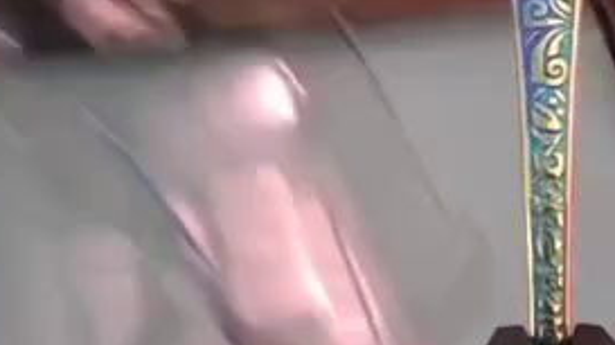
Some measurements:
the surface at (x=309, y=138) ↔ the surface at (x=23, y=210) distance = 152 millimeters.
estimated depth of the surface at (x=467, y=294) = 374 millimeters.
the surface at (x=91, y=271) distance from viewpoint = 389 millimeters.
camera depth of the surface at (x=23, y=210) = 414 millimeters.
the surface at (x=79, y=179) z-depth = 425 millimeters.
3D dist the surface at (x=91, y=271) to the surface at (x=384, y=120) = 181 millimeters.
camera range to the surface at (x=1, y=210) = 414 millimeters.
